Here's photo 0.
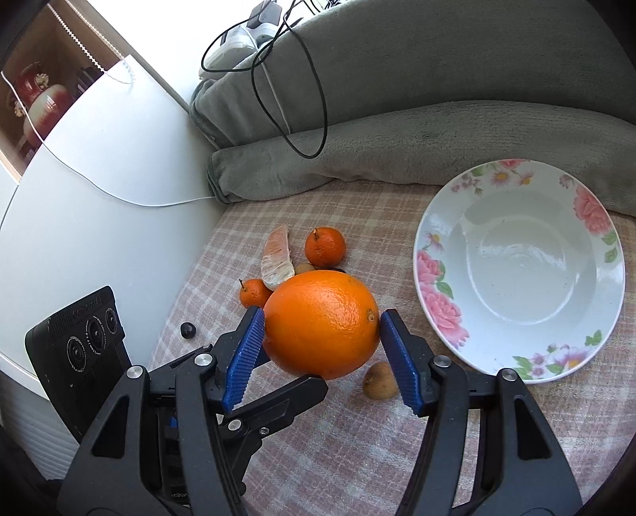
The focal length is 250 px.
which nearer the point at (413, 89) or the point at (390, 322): the point at (390, 322)
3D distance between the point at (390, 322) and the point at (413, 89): 0.22 m
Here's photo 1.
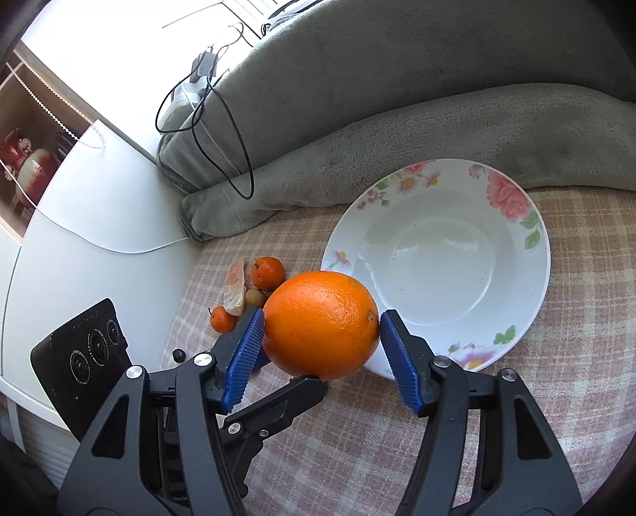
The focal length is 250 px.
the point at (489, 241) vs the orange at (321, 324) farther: the point at (489, 241)
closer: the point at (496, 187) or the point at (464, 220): the point at (496, 187)
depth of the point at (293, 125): 0.26 m
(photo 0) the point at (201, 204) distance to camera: 0.44 m
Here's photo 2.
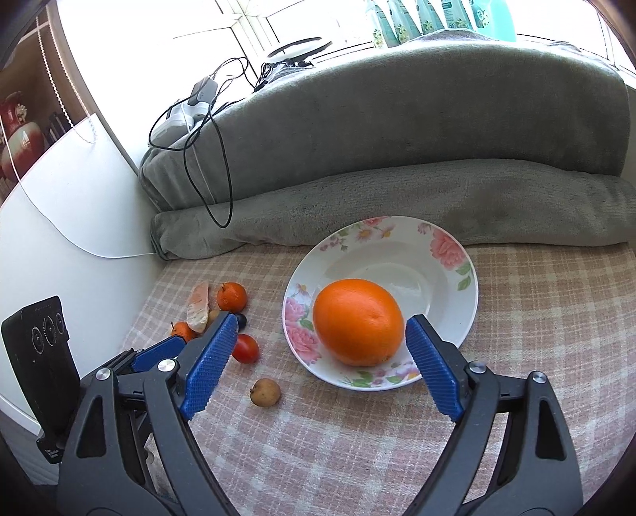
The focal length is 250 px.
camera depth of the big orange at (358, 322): 0.16 m
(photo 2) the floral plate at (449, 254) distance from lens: 0.20 m
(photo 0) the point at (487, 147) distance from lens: 0.16 m
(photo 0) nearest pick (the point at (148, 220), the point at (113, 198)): the point at (113, 198)
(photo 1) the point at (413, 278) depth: 0.19 m
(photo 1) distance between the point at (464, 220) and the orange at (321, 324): 0.15 m
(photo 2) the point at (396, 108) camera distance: 0.20 m
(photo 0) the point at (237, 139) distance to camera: 0.39 m
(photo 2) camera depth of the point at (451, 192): 0.21 m
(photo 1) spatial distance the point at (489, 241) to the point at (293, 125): 0.23 m
